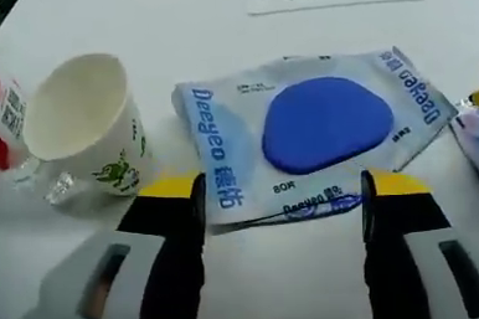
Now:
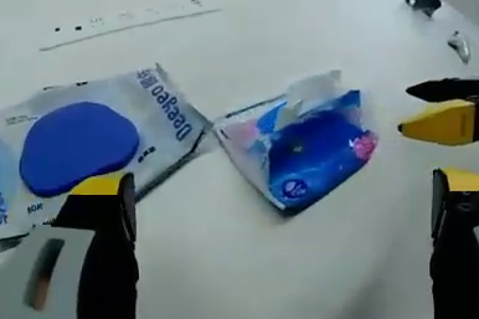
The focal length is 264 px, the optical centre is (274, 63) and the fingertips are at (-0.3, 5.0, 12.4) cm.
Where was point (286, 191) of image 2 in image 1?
out of view
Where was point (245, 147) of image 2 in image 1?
[473, 135]
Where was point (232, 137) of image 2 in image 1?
[466, 125]
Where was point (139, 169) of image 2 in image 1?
[396, 148]
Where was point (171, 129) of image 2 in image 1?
[420, 113]
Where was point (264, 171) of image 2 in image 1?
out of view
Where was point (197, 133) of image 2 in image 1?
[445, 119]
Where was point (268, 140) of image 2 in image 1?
out of view
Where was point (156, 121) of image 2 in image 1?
[406, 103]
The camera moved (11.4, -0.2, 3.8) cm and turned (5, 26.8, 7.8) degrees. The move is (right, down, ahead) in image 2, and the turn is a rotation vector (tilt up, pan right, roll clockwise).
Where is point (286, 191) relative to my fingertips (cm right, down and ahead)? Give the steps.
Match in image 1: out of view, so can't triangulate
Estimated depth ≈ 18.1 cm
Right of the camera ≈ 0.9 cm
Down from the camera ≈ 9.6 cm
From the fingertips = (right, down, depth) - fingertips = (0.9, 9.6, 18.1) - (-0.3, 5.0, 12.4) = (1.2, 4.6, 5.7) cm
Is that point where the fingertips would close? no
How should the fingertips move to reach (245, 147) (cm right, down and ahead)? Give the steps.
Match in image 1: (473, 135)
Lens distortion: too large to triangulate
Estimated depth ≈ 19.5 cm
Right of the camera ≈ -2.3 cm
Down from the camera ≈ 6.4 cm
From the fingertips = (right, down, depth) - fingertips = (-2.3, 6.4, 19.5) - (-0.3, 5.0, 12.4) = (-2.0, 1.4, 7.1) cm
Is that point where the fingertips would close? no
